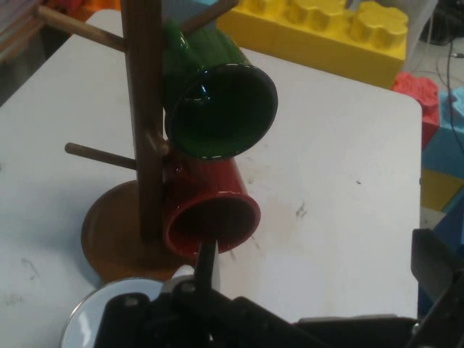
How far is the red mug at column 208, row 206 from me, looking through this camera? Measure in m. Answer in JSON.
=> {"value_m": 0.495}
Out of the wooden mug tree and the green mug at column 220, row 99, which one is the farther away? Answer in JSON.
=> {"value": "wooden mug tree"}
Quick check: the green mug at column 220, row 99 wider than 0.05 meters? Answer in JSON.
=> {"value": true}
